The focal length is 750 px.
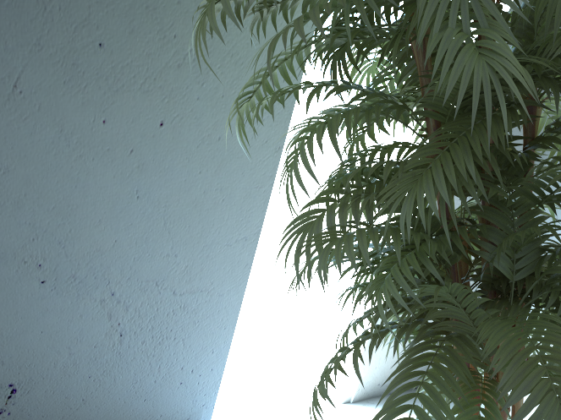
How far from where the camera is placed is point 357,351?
4.76ft

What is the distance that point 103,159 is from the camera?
2127 millimetres

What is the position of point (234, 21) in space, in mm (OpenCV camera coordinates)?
(-75, -308, 1248)

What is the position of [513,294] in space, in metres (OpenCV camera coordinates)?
(0.41, 0.15, 1.32)

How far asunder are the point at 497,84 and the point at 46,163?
141cm

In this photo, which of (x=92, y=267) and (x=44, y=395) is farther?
(x=44, y=395)

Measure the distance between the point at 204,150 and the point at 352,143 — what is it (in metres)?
0.72

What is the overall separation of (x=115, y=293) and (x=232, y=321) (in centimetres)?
51

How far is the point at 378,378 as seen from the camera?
3457mm

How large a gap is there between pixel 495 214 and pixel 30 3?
1170 mm

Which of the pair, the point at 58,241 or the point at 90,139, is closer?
the point at 90,139

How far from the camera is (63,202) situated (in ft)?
7.10

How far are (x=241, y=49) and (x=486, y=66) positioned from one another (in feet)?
3.79

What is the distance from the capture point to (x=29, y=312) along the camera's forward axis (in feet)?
7.77

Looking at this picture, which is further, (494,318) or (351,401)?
(351,401)

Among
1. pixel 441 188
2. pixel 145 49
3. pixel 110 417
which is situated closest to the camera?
pixel 441 188

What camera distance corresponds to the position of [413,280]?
1246 mm

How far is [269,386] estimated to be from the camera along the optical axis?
143 inches

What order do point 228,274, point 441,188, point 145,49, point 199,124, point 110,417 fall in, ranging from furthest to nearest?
point 110,417, point 228,274, point 199,124, point 145,49, point 441,188

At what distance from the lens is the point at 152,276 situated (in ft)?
8.15

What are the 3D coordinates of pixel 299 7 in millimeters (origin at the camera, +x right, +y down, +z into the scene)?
(53, -551, 2073)

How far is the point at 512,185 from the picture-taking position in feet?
4.12

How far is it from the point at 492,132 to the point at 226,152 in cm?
116
